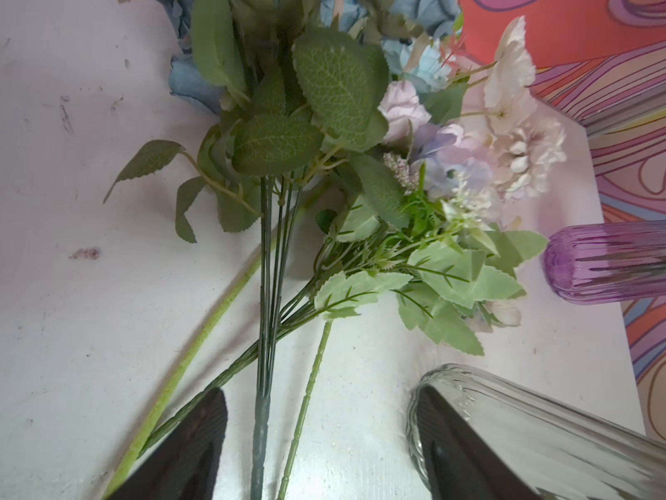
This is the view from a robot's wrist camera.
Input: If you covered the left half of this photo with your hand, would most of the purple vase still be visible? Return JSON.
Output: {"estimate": "yes"}
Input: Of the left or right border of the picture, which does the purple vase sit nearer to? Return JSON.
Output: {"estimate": "right"}
